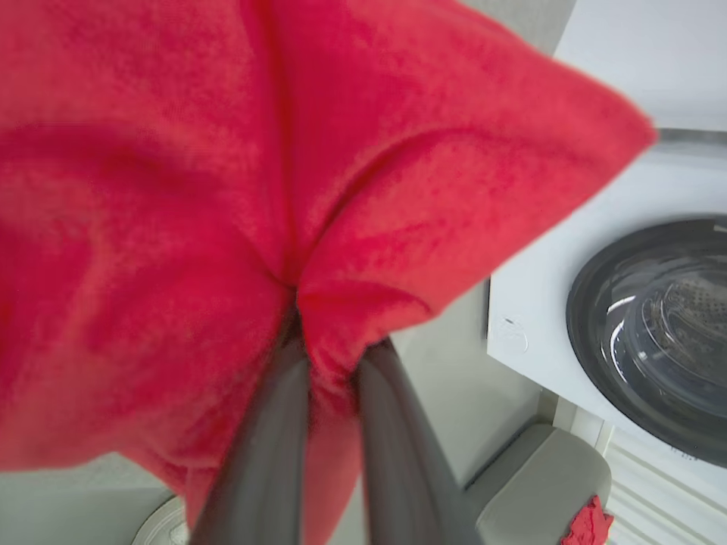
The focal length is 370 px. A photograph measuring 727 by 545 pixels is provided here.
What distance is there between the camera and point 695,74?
0.562 meters

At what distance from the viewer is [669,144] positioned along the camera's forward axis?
632 millimetres

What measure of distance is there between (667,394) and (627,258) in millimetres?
303

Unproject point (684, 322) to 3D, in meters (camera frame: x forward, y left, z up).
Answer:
(0.667, -0.548, -0.086)

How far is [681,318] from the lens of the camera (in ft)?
2.176

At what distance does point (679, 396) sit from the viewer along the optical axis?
763mm

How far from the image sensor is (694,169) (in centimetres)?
59.9

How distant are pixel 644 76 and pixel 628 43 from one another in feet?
0.212

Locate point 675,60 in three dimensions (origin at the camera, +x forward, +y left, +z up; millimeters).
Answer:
(559, -458, 312)

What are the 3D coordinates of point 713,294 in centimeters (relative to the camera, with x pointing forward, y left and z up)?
(63.5, -56.9, -3.5)

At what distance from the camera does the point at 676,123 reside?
2.058 ft

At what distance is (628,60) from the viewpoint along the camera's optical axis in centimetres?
59.7

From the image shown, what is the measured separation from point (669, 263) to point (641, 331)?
14.2 cm

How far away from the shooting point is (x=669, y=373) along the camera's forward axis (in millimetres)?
751

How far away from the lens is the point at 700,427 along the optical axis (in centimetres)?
72.3

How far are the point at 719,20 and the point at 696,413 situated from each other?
2.214ft
